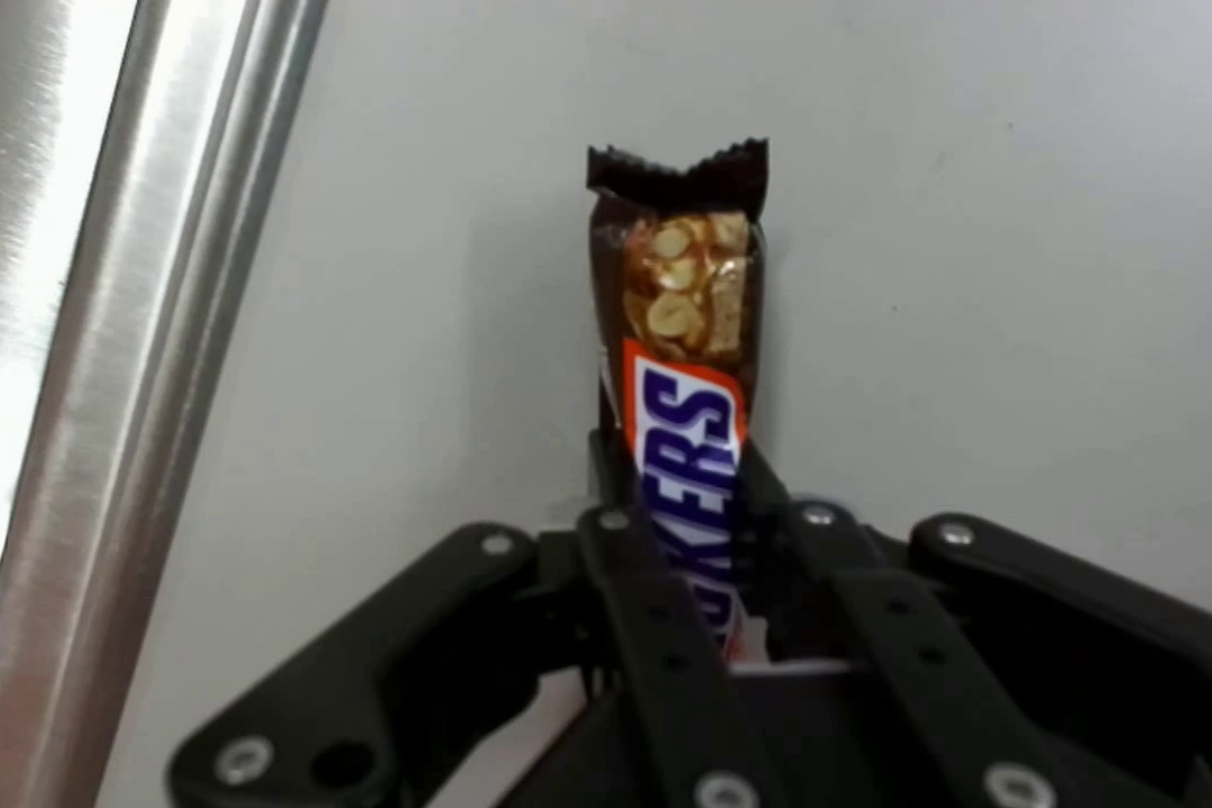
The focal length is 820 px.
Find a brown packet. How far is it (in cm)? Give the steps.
Location: (676, 233)
Opposite edges: (608, 398), (752, 398)
Span in the image = 752 - 608 = 144 px
Physical span: about 2.5 cm
Depth = focal length * physical span / span in the image = 820 * 2.5 / 144 = 14.2 cm
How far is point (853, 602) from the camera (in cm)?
9.7
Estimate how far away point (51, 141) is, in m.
0.174
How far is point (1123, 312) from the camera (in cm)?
17.5
